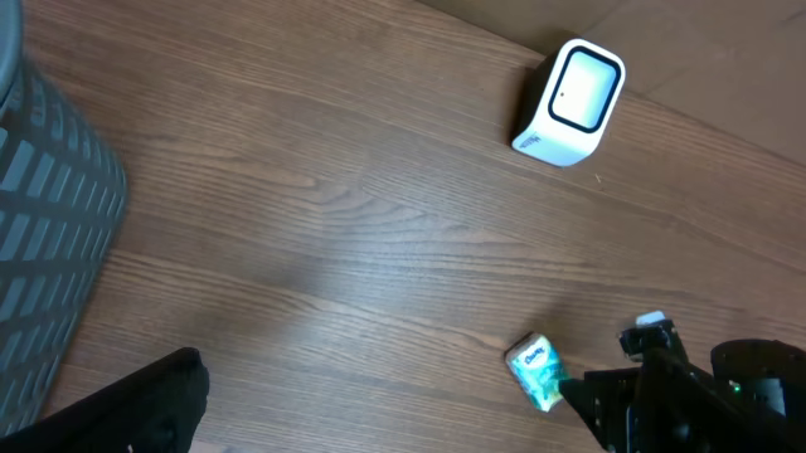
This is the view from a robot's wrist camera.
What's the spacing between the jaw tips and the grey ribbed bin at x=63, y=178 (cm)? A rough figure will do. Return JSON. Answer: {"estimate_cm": 27}
